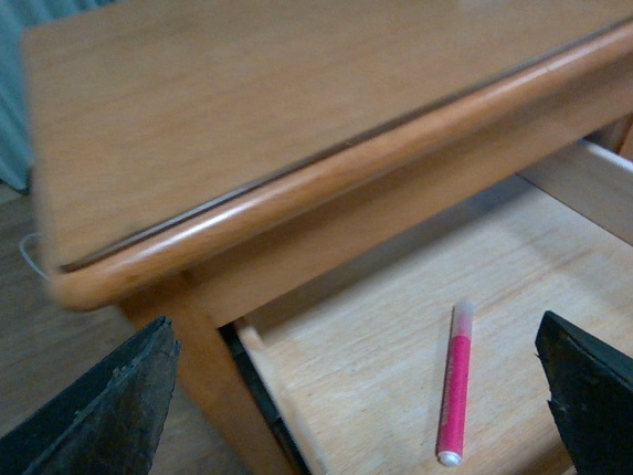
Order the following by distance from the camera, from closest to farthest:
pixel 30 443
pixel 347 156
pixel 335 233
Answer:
1. pixel 30 443
2. pixel 347 156
3. pixel 335 233

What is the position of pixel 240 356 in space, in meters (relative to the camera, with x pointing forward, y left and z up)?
(0.303, 0.053, -0.082)

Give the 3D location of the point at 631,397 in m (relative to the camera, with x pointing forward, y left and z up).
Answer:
(0.075, -0.054, -0.027)

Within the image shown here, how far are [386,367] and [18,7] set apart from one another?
1111mm

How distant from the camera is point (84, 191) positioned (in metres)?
0.223

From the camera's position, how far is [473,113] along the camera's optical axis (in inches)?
9.68

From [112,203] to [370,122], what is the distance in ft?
0.451

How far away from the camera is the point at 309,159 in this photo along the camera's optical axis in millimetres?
219

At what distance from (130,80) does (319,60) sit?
0.138m

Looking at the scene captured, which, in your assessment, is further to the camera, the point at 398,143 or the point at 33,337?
the point at 33,337

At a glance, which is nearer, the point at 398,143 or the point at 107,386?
the point at 107,386

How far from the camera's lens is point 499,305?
1.256 ft

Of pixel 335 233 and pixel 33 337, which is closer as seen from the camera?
pixel 335 233

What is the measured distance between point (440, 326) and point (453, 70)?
0.209 m

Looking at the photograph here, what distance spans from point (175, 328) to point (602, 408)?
0.685 ft

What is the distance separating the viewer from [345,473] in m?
0.302

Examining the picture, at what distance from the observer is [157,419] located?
9.4 cm

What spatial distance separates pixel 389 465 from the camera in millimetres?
302

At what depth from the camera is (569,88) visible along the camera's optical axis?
298 millimetres

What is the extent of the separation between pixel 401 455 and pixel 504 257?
211 millimetres

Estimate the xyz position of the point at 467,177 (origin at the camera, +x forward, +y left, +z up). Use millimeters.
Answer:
(302, -103, 41)

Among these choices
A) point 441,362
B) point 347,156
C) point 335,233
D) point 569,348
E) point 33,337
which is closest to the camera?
point 569,348

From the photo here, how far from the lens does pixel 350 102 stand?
25.1cm
